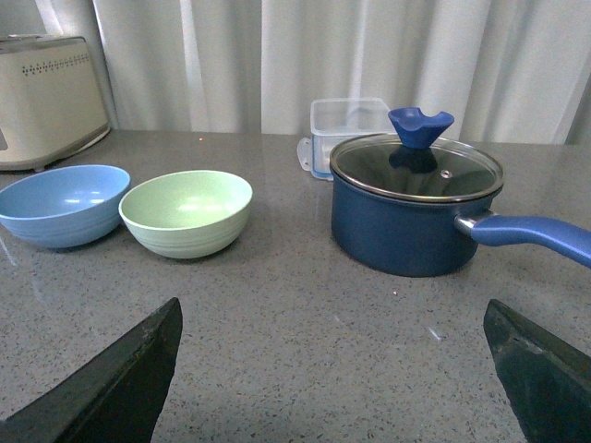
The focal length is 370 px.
Q1. What's the distance to the spot at pixel (263, 271) from the camera position? Answer in metres.
A1. Estimated at 0.367 metres.

Q2. depth of the spot at pixel (238, 426)
Answer in metres.
A2. That's 0.231 metres.

Q3. Please estimate how far the spot at pixel (175, 316) lies from the spot at pixel (63, 391). Answer in metres.
A3. Straight line: 0.033 metres.

Q4. Report the point-to-point distance between the spot at pixel (238, 426) and the spot at pixel (379, 369). Answer in metres.
A4. Somewhere around 0.106 metres.

Q5. what depth is the spot at pixel (530, 283) at
Answer in metres.
A5. Roughly 0.352 metres from the viewpoint.

